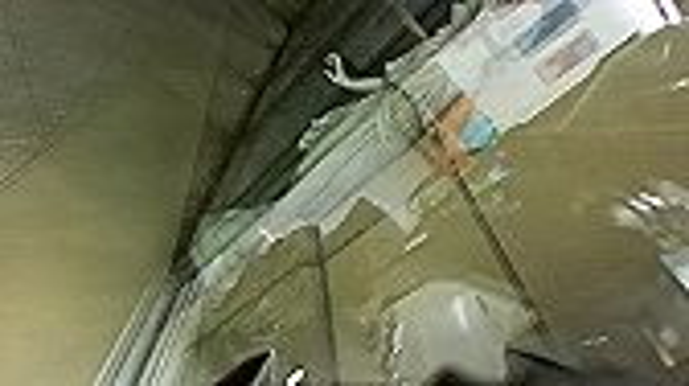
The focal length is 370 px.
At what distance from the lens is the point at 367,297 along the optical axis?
1.107 feet

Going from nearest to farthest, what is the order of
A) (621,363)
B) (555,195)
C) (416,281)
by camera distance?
1. (621,363)
2. (555,195)
3. (416,281)

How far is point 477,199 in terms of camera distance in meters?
0.273

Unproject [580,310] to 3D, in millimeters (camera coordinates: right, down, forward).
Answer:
(123, 61, 191)

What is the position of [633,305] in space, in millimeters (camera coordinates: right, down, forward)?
(137, 54, 175)

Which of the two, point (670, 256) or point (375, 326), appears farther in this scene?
point (375, 326)

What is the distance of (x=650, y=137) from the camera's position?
20.1 cm

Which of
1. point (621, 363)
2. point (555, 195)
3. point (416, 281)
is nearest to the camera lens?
point (621, 363)

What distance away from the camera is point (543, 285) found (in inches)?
8.40

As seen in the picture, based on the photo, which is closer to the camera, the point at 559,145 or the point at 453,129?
the point at 559,145

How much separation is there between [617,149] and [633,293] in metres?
0.083

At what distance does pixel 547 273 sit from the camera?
0.701ft

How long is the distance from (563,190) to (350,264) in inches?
8.42

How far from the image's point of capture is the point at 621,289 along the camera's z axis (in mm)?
181

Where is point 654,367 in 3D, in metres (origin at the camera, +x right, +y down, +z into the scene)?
(0.133, 0.075, 0.158)

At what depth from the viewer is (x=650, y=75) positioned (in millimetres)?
209

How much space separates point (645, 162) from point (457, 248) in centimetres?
12.4

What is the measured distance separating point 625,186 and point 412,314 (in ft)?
0.537

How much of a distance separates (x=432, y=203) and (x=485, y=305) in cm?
9.8

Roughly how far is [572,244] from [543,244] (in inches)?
0.64

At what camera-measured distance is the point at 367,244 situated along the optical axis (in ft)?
1.207

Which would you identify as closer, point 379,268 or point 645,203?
point 645,203

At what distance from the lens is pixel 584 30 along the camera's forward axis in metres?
0.245
